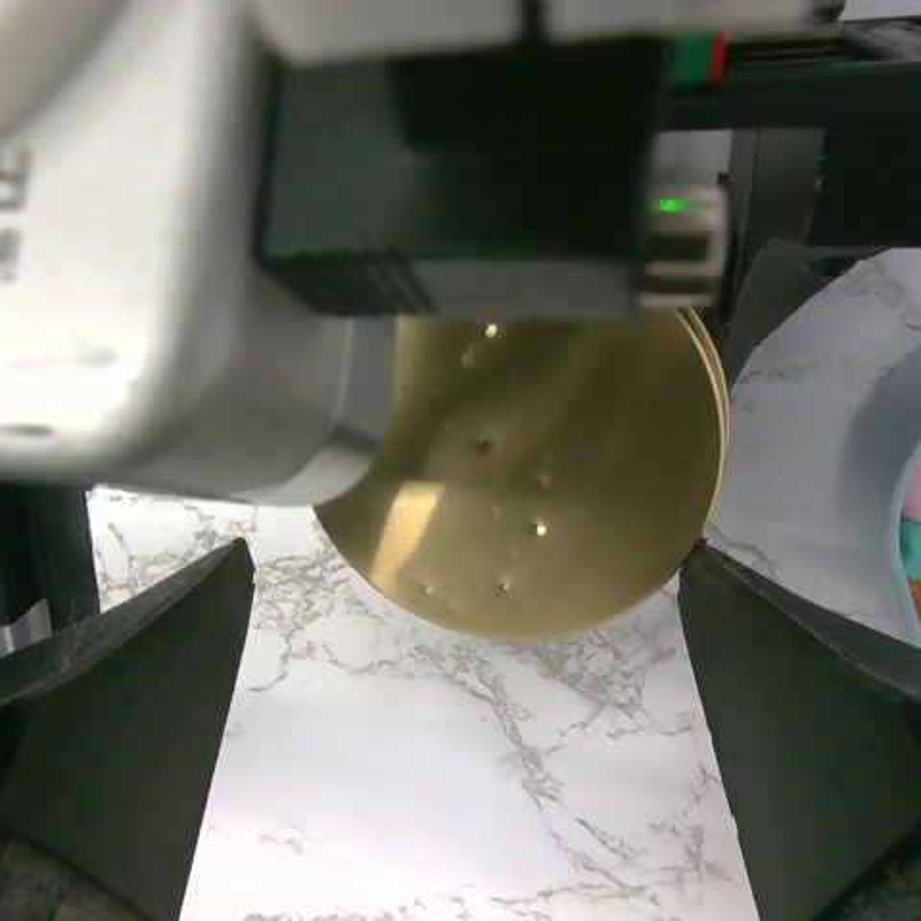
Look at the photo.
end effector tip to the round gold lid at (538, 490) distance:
0.9 inches
